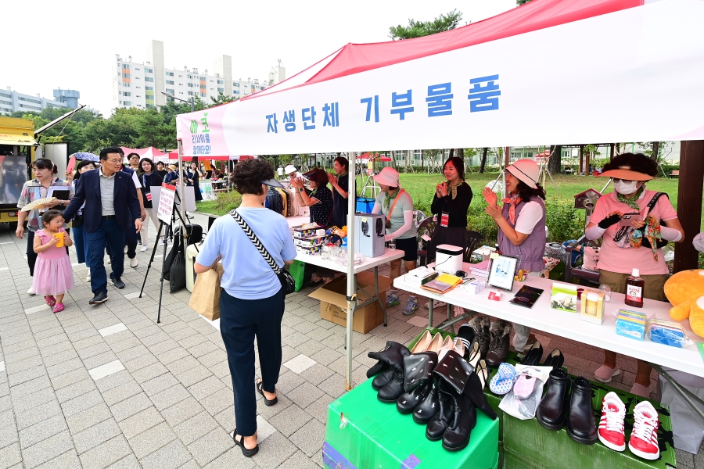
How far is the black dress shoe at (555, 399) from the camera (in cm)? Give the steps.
Edge pixels: (559, 368), (548, 429)
Real size across the view ≈ 29.7 cm
Apparent size = sqrt((559 - 548)^2 + (429 - 368)^2) = 62 px
Focal length ≈ 360 px
Distance from the camera = focal length * real size / apparent size = 360 * 29.7 / 62 = 172.5 cm
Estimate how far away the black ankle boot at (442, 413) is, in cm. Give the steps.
Edge pixels: (444, 380), (430, 440)
Real size across the view ≈ 28.2 cm
Apparent size = sqrt((444 - 430)^2 + (440 - 380)^2) = 62 px
Distance from the camera = focal length * real size / apparent size = 360 * 28.2 / 62 = 163.7 cm
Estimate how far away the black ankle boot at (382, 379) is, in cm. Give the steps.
Edge pixels: (372, 387), (393, 370)
Real size across the view ≈ 14.7 cm
Apparent size = sqrt((393 - 372)^2 + (387 - 370)^2) = 27 px
Distance from the camera = focal length * real size / apparent size = 360 * 14.7 / 27 = 196.0 cm
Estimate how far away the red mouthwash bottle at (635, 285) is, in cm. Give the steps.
Edge pixels: (636, 268), (633, 306)
Real size across the view ≈ 21.6 cm
Apparent size = sqrt((636 - 633)^2 + (306 - 268)^2) = 38 px
Distance from the camera = focal length * real size / apparent size = 360 * 21.6 / 38 = 204.6 cm
